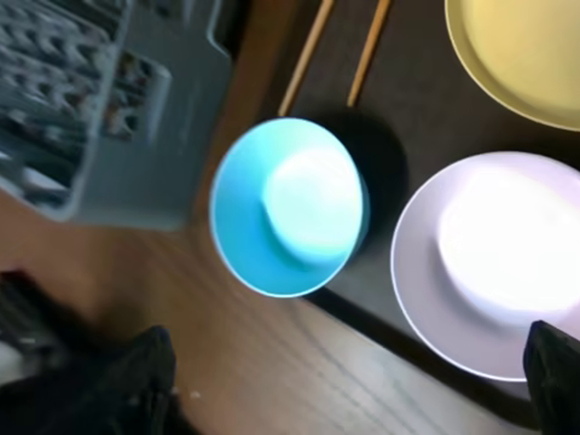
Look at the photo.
Query: Where does the light blue bowl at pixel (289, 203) sit, left or right, with respect to the gripper?
Result: left
Query: The light blue bowl — depth, in cm? Digits only.
Result: 30.8
